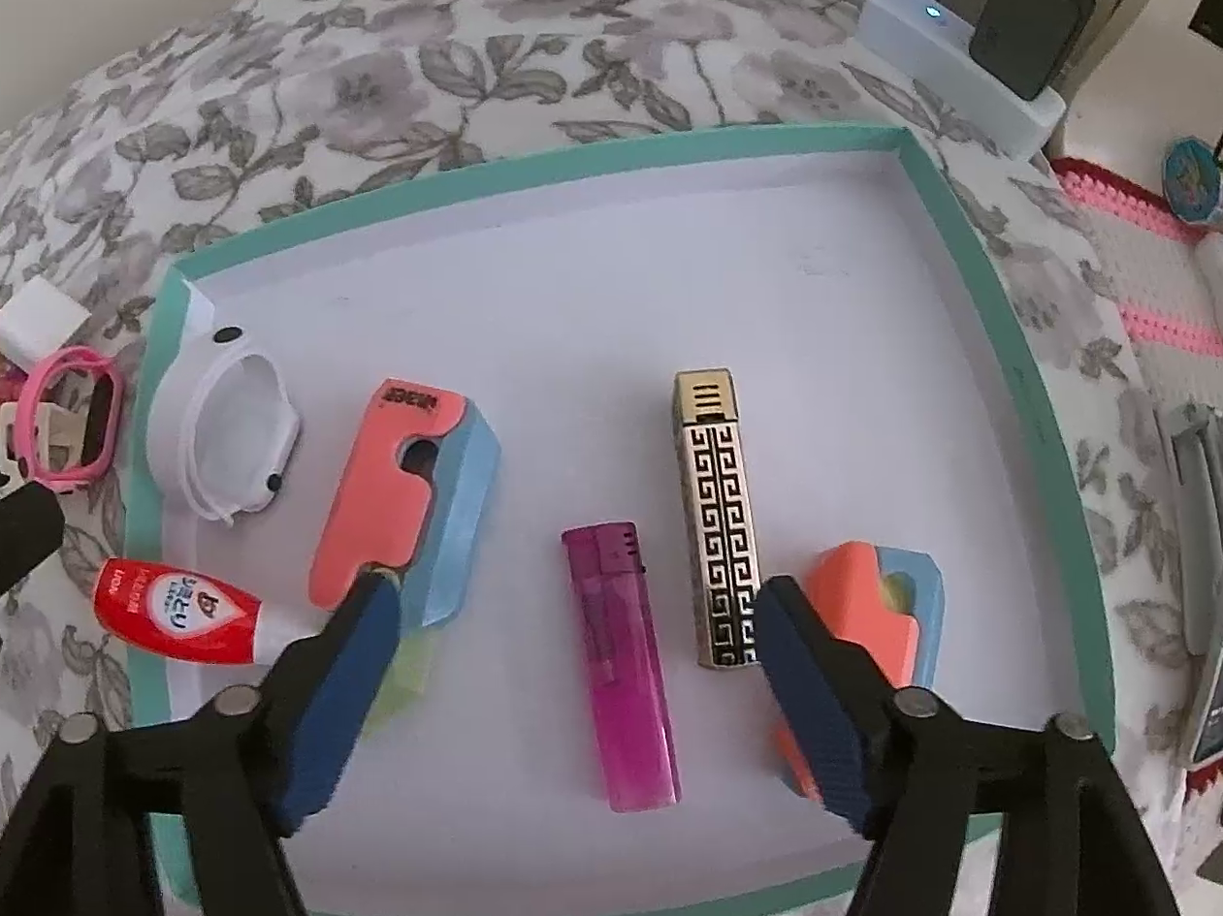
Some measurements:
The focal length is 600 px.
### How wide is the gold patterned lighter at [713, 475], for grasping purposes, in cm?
Roughly 1.7 cm.

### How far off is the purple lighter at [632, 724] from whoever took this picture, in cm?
Close to 14.0 cm.

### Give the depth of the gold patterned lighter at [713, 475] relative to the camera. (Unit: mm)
Depth: 150 mm.

